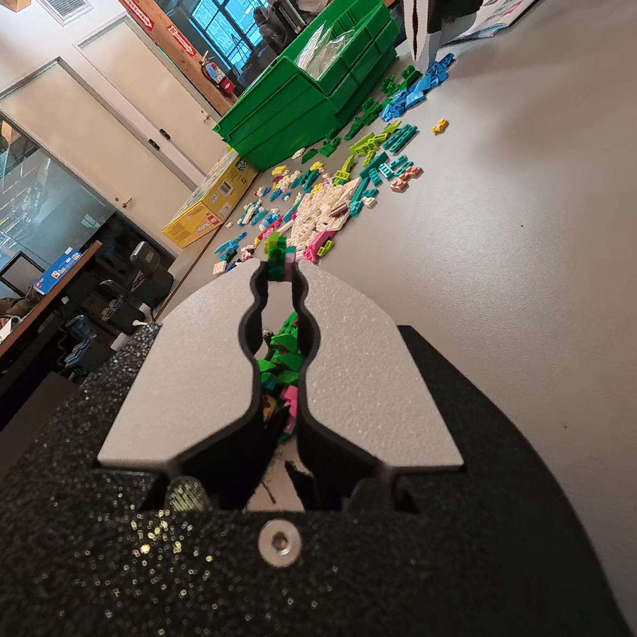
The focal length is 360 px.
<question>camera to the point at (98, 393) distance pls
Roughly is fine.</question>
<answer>Around 3 inches</answer>
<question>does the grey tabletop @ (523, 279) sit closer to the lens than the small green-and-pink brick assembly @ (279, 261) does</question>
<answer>No</answer>
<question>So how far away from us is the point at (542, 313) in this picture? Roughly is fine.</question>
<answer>Around 6 inches</answer>
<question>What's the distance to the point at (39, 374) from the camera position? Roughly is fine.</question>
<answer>Around 58 inches</answer>
